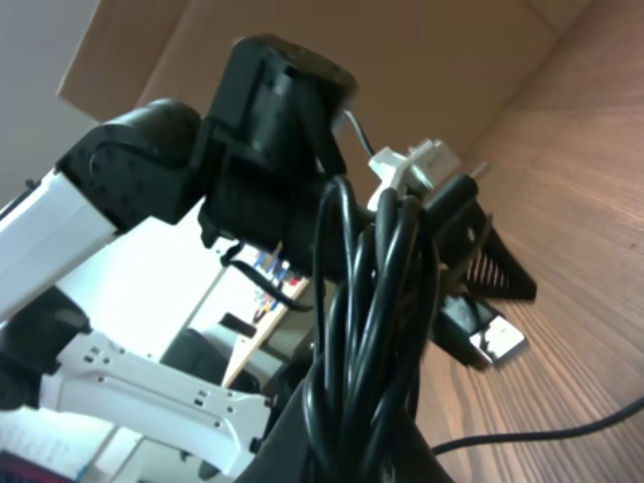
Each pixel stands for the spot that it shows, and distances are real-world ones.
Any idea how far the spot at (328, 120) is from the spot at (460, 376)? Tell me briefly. About 13.9in apart.
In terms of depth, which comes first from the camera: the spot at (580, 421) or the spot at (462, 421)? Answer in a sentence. The spot at (580, 421) is closer.
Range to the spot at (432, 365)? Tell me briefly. Around 21.2in.
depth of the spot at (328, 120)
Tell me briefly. 9.6in, roughly.
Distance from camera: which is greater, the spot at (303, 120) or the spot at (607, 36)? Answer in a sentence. The spot at (607, 36) lies farther out.
